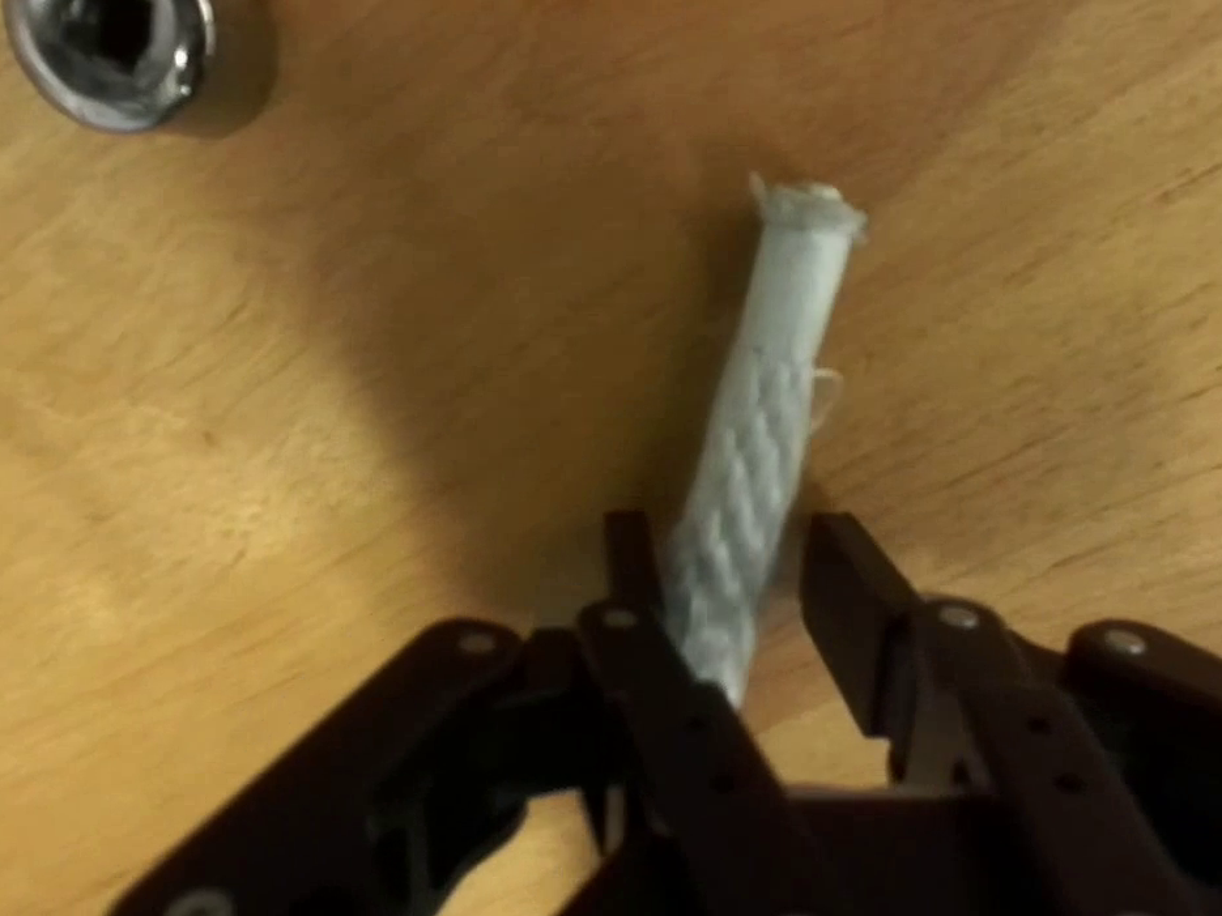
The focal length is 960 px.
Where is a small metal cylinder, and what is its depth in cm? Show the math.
Location: (139, 63)
Edge pixels: (22, 67), (276, 67)
Span in the image = 276 - 22 = 254 px
Real span ~ 3.8 cm
Depth = focal length * real span / span in the image = 960 * 3.8 / 254 = 14.4 cm
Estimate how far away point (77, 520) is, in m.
0.183
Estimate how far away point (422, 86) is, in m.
0.156
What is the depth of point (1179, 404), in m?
0.168
